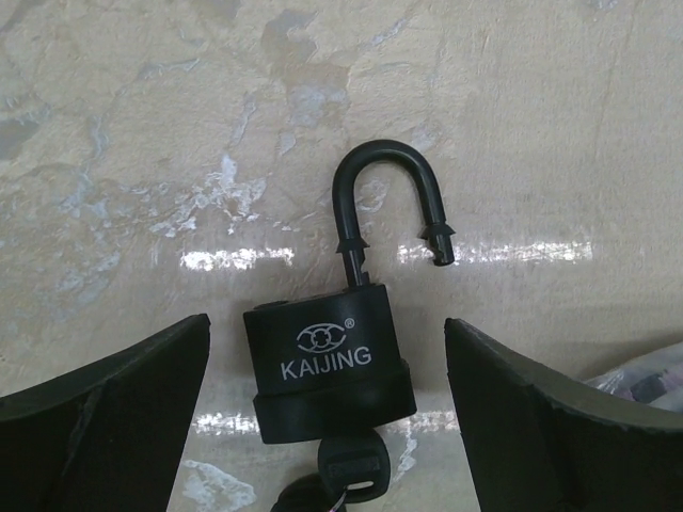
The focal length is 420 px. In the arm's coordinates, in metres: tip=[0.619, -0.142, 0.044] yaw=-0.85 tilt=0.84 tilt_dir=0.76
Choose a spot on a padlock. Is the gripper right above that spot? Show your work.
Padlock: pixel (331, 370)
Where the gripper would land: (325, 328)
Offset right in the picture ≈ 0.002 m
Offset up in the picture ≈ -0.014 m
Picture right, in the arm's axes = (cos(yaw), sin(yaw)) = (cos(-0.85), sin(-0.85)) = (0.660, -0.751)
Picture up, in the arm's axes = (-sin(yaw), cos(yaw)) = (0.751, 0.660)
Move = offset right · picture right + offset up · picture up = 0.002 · (0.660, -0.751) + (-0.014) · (0.751, 0.660) = (-0.009, -0.011) m
Goal = tip + move = (0.619, -0.142) + (-0.009, -0.011) = (0.610, -0.153) m
Length of the move = √((-0.009)² + (-0.011)²) = 0.014 m
Lined up (within 0.02 m)? 0.014 < 0.02, so yes
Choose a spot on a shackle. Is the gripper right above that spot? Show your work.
Shackle: pixel (395, 152)
Where the gripper would land: (325, 328)
Offset right in the picture ≈ 0.025 m
Offset up in the picture ≈ 0.065 m
Picture right, in the arm's axes = (cos(yaw), sin(yaw)) = (cos(-0.85), sin(-0.85)) = (0.660, -0.751)
Picture up, in the arm's axes = (-sin(yaw), cos(yaw)) = (0.751, 0.660)
Move = offset right · picture right + offset up · picture up = 0.025 · (0.660, -0.751) + 0.065 · (0.751, 0.660) = (0.065, 0.024) m
Goal = tip + move = (0.619, -0.142) + (0.065, 0.024) = (0.684, -0.118) m
Length of the move = √(0.065² + 0.024²) = 0.069 m
Lined up (within 0.02 m)? 0.069 ≥ 0.02, so no
